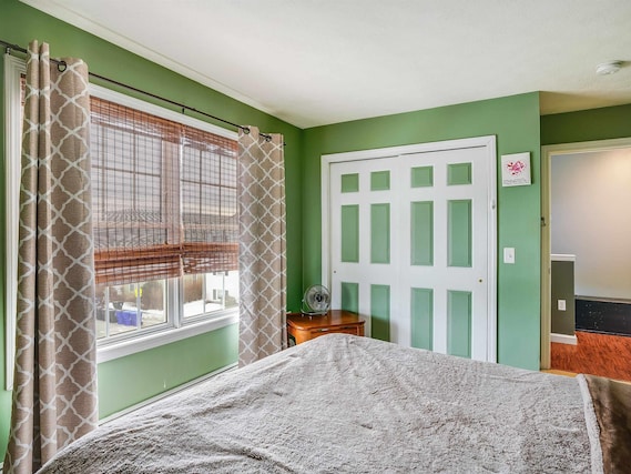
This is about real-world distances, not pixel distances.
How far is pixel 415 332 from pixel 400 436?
2.42 m

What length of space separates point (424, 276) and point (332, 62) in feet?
6.52

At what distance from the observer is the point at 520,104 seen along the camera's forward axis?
298 cm

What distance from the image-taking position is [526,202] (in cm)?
297

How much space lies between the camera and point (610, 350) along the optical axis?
4.10 m

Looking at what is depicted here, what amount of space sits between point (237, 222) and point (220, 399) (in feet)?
6.13

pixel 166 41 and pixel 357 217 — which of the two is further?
pixel 357 217

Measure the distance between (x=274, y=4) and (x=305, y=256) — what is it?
253 cm

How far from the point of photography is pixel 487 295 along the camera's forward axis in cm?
313

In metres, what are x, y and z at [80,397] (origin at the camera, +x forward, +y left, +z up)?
(1.84, 1.17, -0.80)

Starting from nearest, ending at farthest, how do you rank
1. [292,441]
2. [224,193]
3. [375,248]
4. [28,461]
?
[292,441] < [28,461] < [224,193] < [375,248]

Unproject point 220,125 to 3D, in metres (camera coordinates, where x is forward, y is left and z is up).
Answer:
(2.92, 0.75, 0.87)

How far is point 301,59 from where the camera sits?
2.41 meters

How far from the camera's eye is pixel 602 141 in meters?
3.27

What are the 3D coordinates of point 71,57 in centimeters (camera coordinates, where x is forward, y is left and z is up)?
(195, 128, 94)

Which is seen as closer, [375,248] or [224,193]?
[224,193]

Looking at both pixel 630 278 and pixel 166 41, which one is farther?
pixel 630 278

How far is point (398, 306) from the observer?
352 cm

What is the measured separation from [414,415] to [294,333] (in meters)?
2.09

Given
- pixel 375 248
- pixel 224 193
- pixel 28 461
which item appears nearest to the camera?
pixel 28 461

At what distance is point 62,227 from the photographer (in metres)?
1.83

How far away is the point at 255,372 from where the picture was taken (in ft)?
5.10

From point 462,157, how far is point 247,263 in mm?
2043
